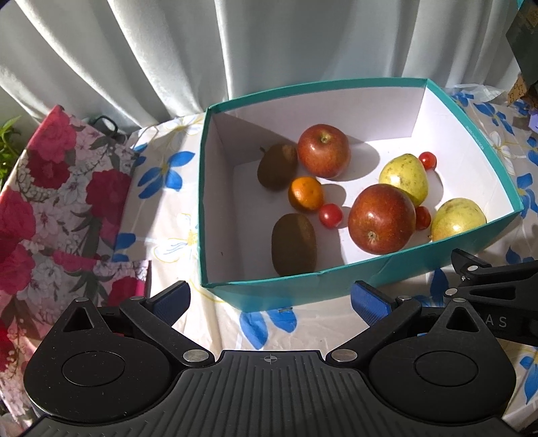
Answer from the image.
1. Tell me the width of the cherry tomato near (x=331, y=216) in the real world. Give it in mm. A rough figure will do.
27 mm
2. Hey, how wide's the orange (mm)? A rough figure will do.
39 mm
